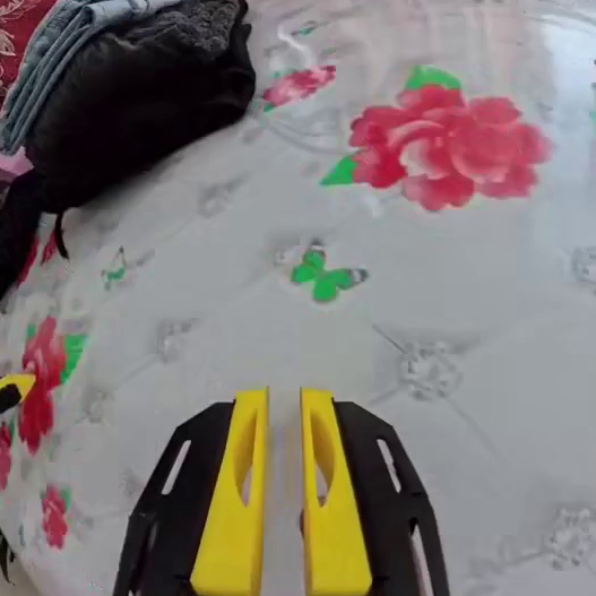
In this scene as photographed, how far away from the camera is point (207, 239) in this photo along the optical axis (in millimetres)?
339

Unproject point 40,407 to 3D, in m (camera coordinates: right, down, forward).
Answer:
(-0.436, 0.152, 0.402)

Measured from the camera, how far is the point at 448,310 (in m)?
0.209

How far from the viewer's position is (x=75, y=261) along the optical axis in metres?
0.495

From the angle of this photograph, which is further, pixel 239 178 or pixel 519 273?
pixel 239 178

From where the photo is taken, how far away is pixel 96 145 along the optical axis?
422mm

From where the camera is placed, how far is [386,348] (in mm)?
215

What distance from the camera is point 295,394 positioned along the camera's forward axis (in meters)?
0.227

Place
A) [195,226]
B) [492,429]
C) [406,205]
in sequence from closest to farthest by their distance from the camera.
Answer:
[492,429], [406,205], [195,226]

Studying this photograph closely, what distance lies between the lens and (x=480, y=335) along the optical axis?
0.633ft

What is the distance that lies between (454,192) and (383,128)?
0.348 feet

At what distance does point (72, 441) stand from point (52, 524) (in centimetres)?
15.5

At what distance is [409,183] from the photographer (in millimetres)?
263

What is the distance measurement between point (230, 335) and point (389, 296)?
0.137 m

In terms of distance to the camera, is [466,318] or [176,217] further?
[176,217]

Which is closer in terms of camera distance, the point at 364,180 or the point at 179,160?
the point at 364,180

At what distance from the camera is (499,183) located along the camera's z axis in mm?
231

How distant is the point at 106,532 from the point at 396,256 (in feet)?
1.347

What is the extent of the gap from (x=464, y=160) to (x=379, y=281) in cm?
13.7

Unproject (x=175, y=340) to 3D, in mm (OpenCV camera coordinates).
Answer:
(-122, 38, 302)

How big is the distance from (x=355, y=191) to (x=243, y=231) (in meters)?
0.113

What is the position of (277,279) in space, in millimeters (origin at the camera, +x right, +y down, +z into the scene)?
(-17, -16, 277)

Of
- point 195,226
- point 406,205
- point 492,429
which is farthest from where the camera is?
point 195,226
